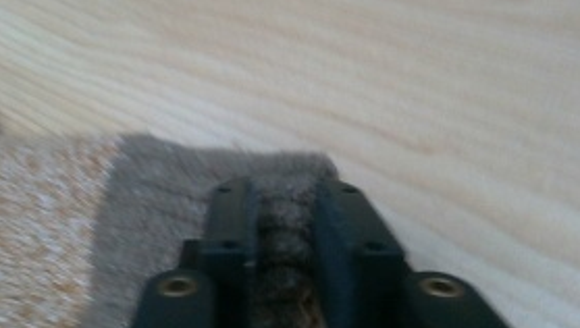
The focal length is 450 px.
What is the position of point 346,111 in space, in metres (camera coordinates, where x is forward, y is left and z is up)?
(0.182, -0.021, 0.020)

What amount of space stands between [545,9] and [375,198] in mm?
119

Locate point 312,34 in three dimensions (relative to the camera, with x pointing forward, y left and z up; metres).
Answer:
(0.207, -0.009, 0.057)

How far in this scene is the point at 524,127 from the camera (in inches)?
6.85

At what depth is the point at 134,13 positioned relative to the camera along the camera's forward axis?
0.731ft

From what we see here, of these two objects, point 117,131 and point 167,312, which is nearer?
point 167,312

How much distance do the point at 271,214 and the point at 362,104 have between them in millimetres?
92

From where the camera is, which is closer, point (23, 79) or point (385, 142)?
point (385, 142)

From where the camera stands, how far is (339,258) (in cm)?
8.1

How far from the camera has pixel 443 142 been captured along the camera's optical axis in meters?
0.172

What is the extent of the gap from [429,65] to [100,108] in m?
0.138

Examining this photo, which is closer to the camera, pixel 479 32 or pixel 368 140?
pixel 368 140

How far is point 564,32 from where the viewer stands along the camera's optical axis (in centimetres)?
20.0

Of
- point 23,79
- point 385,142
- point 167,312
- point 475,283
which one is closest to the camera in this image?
point 167,312

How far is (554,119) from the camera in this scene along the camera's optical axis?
0.175 metres

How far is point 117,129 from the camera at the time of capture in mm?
182

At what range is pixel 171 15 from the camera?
220 mm

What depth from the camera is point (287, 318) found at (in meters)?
0.096

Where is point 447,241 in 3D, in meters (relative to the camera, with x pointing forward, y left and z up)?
(0.150, -0.050, -0.025)

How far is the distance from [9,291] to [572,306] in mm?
164

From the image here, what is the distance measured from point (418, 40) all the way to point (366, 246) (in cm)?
14.5

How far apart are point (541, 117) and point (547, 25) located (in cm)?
5.0

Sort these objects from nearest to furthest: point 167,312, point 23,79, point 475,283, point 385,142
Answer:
1. point 167,312
2. point 475,283
3. point 385,142
4. point 23,79
